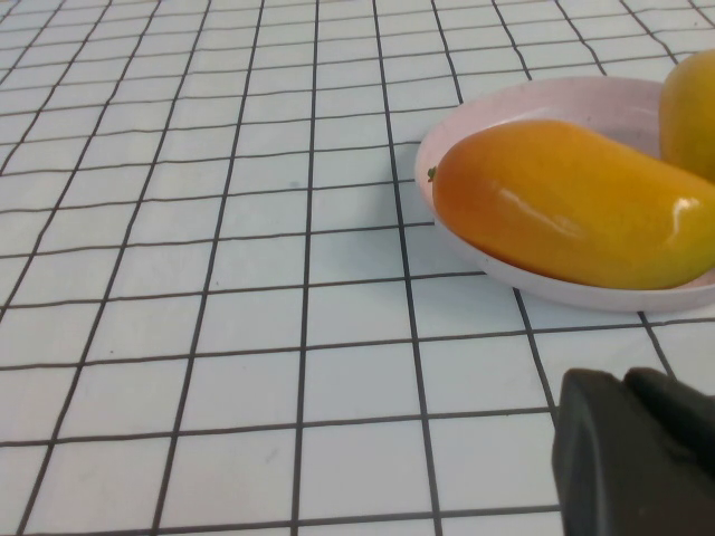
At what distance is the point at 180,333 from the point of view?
0.30 m

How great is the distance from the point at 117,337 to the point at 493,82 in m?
0.28

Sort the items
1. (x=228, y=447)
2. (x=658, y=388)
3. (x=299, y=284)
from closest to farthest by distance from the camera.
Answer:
(x=658, y=388)
(x=228, y=447)
(x=299, y=284)

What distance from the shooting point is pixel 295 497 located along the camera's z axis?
0.23m

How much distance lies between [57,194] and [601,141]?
289 mm

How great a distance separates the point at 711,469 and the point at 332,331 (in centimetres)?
21.6

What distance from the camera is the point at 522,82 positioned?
43.2cm

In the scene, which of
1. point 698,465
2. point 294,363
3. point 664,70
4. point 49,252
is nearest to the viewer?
point 698,465

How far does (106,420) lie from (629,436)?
8.82 inches

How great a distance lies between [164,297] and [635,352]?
20.4cm

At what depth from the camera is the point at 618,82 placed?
0.38 metres

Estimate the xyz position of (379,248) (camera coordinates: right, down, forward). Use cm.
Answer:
(1.2, -1.7, 32.7)

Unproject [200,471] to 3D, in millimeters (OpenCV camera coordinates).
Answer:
(-55, 68, 245)

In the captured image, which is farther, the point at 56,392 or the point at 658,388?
the point at 56,392

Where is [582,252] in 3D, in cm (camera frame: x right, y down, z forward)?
(9.0, -1.2, 26.7)

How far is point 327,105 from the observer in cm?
43.3

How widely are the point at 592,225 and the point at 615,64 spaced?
21.9 cm

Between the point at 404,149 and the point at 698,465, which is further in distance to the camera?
the point at 404,149

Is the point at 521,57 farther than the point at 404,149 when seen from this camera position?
Yes

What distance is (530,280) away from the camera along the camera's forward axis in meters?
0.28

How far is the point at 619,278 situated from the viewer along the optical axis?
0.869 feet

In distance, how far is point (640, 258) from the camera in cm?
25.9

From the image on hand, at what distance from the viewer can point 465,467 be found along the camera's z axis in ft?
0.78
